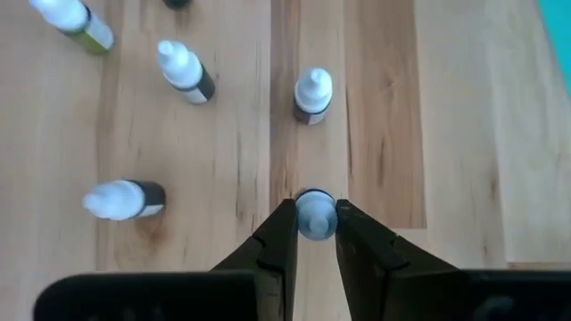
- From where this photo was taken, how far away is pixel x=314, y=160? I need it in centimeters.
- It's 16.4 centimeters away.
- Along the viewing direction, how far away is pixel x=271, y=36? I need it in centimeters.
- Approximately 17.2 centimeters.
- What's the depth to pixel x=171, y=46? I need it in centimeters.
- Roughly 12.0 centimeters from the viewpoint.
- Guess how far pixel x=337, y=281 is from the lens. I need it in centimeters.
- 15.7 centimeters.
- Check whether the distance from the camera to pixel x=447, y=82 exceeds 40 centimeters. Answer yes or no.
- No
